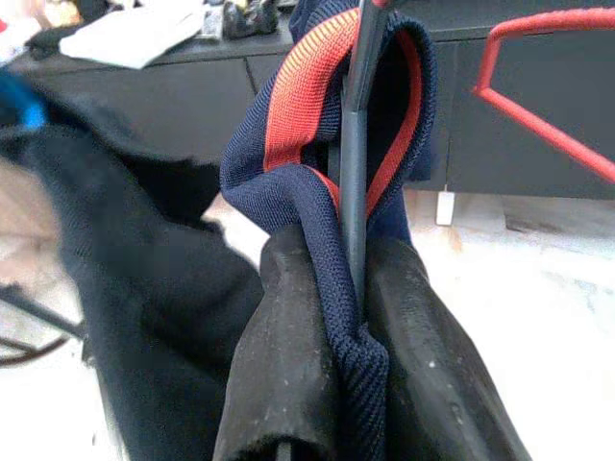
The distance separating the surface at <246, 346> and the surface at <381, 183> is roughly 0.050 m.
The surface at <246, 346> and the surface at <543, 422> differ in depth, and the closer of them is the surface at <246, 346>.
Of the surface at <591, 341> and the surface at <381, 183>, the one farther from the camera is the surface at <591, 341>.
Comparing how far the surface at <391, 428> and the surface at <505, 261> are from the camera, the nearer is the surface at <391, 428>.
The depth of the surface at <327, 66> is 0.082 m.
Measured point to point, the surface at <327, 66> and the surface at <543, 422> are 0.826 m apart.
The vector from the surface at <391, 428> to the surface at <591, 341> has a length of 0.921 m.
